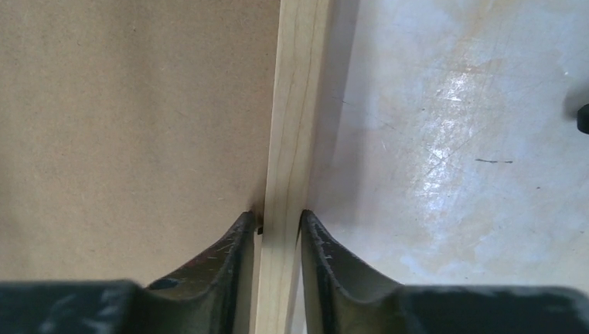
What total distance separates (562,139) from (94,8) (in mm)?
181

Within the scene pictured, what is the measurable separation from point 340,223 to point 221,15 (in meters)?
0.097

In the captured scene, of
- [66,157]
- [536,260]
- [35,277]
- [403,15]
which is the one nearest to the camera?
[403,15]

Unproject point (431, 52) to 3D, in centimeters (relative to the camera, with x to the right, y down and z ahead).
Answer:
(4.7, -3.9, 11.4)

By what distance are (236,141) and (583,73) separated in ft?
0.401

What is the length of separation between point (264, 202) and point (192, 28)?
0.251 feet

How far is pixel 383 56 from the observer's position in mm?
118

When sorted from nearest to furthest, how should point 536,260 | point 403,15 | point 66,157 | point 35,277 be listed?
1. point 403,15
2. point 536,260
3. point 66,157
4. point 35,277

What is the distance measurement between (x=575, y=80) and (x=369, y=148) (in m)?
0.069

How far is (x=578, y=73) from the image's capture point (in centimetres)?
10.8

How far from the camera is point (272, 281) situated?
0.153m

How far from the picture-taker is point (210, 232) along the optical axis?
167mm

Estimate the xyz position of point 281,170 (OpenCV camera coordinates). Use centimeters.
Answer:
(-0.5, 0.1, 13.0)

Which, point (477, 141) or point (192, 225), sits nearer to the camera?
point (477, 141)

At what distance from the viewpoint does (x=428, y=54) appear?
11.5 centimetres

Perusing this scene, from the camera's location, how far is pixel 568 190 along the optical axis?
0.124 m

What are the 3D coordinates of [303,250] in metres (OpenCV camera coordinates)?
(0.003, 0.033, 0.133)

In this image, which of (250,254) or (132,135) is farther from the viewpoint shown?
(132,135)

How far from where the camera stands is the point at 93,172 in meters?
0.163

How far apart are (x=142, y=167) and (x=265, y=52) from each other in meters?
0.083

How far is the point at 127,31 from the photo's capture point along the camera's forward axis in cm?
13.1

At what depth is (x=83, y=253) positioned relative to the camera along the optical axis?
0.621 ft

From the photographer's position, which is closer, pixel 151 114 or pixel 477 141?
pixel 477 141
